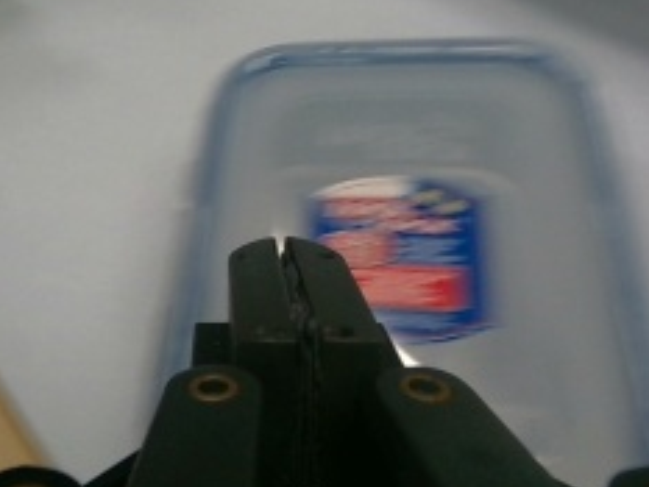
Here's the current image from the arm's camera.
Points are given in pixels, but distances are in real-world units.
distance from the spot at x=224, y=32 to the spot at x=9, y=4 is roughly 10.6 centimetres
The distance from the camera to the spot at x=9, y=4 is 25.8 centimetres.
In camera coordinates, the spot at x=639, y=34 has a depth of 23.2 centimetres.
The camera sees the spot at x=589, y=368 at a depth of 16.9 centimetres.
